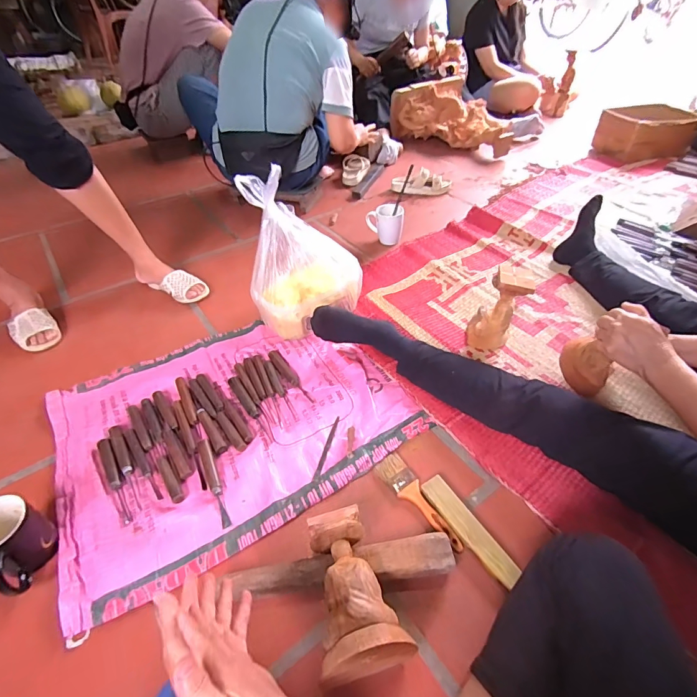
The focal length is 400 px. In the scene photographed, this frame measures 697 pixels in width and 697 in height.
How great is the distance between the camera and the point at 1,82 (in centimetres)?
74.9

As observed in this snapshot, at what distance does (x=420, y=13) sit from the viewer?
1.90m

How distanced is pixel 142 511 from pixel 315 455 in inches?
11.49

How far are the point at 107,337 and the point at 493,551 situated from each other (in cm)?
95.7

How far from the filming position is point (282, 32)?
111.8 cm

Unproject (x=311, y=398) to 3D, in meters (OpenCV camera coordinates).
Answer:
(-0.074, 0.100, 0.797)

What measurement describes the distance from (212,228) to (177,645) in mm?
1468

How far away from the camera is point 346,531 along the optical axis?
551 mm

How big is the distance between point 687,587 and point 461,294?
71.1cm

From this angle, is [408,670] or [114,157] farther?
[114,157]

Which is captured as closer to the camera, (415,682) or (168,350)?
(415,682)

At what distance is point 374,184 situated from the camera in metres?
1.52

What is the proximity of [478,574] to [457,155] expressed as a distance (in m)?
1.74

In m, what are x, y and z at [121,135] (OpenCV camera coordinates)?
(-1.172, -1.100, 2.069)

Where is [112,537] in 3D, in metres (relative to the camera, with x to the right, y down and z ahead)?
(-0.364, 0.292, 0.622)

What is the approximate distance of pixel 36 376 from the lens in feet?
2.99

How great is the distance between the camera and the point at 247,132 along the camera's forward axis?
1.22m

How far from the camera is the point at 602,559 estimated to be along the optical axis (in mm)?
439

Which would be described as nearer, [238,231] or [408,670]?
[408,670]

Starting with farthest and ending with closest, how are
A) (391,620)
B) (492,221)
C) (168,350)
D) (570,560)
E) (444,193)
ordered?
(444,193), (492,221), (168,350), (391,620), (570,560)

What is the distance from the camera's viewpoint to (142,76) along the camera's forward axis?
164.0 centimetres

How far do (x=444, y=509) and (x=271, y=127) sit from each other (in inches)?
44.90

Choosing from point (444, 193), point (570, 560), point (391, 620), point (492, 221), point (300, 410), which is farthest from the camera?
point (444, 193)
